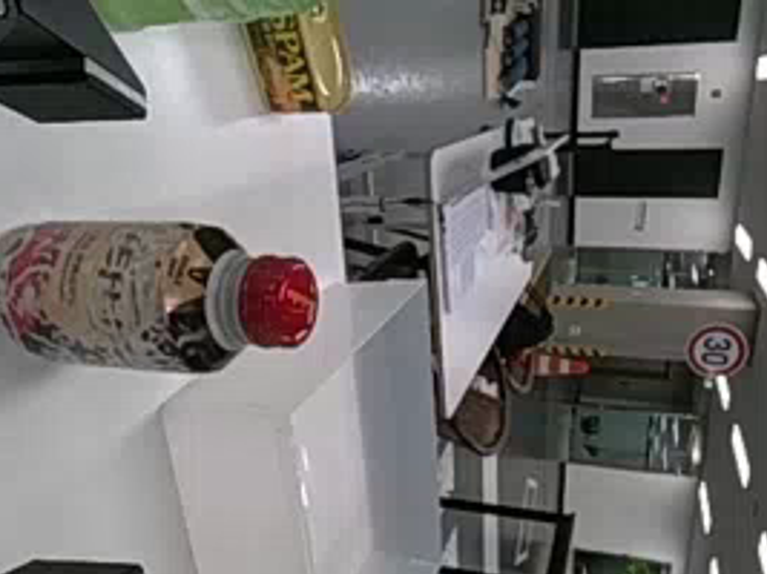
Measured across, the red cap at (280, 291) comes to 3.1 cm.
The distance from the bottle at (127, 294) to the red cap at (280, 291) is 5.8 cm.
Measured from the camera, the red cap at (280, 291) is 24.4 cm away.
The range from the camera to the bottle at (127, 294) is 23.9 cm.
